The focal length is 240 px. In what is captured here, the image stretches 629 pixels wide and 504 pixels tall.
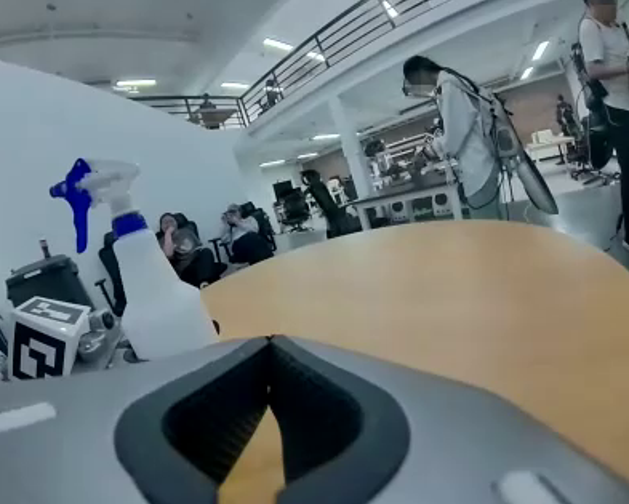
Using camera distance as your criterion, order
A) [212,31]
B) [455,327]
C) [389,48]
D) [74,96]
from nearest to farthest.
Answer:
1. [455,327]
2. [74,96]
3. [389,48]
4. [212,31]

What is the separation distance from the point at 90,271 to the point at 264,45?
547.7 cm

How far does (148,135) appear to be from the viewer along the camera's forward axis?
194.5 cm

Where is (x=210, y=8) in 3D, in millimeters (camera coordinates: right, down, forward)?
(-1675, -4232, 2719)

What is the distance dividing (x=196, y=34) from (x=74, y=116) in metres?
3.514

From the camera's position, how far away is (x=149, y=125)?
195.5 centimetres

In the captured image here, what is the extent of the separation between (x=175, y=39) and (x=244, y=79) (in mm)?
2213

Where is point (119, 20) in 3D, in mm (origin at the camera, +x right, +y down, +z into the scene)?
(-3136, -3836, 2105)

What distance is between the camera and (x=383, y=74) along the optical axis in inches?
105.82

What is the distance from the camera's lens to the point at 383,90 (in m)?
3.287

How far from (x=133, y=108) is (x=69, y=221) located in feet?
4.422

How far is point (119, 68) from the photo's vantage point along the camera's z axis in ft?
10.179

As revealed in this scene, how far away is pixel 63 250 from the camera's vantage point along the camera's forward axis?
1.330 meters

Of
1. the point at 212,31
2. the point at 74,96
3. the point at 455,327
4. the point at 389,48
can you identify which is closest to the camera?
the point at 455,327

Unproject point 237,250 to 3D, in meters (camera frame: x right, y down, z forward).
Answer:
(-0.716, -0.007, 2.188)

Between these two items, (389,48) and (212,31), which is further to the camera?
(212,31)

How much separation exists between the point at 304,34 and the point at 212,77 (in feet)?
7.812

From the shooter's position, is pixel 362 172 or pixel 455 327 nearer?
pixel 455 327

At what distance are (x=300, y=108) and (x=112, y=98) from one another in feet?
8.775

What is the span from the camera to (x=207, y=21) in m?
2.980

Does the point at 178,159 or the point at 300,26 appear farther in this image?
the point at 300,26

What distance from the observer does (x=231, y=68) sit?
14.719 ft

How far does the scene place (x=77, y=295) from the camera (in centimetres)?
112.6
